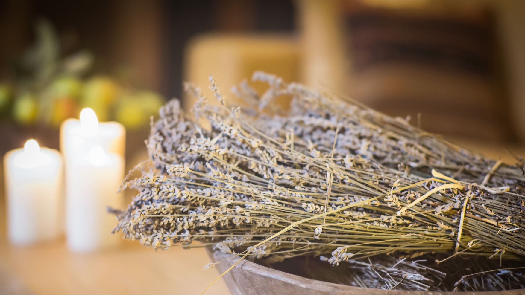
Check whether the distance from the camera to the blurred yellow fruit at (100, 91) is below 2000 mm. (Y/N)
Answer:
Y
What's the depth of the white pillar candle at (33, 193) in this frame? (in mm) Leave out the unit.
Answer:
836
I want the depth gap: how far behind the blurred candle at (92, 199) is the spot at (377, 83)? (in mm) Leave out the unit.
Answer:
488
